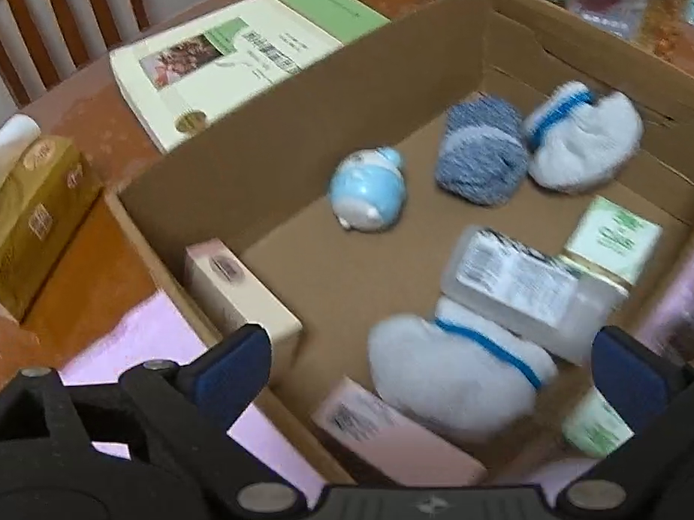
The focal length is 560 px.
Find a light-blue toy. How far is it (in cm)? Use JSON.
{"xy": [369, 181], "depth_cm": 32.9}
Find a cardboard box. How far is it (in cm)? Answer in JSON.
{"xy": [248, 184], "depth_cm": 31.4}
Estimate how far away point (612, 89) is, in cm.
35.2
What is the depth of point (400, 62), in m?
0.354
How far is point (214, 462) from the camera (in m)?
0.066
